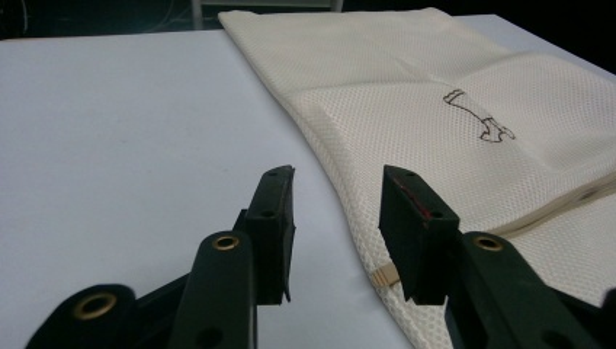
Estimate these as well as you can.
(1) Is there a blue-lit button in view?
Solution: Nope.
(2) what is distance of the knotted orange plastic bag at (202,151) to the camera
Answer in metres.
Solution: Not in the image.
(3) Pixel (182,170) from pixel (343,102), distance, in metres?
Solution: 0.149
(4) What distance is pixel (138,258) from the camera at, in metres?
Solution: 0.182
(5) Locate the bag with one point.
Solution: (449,109)
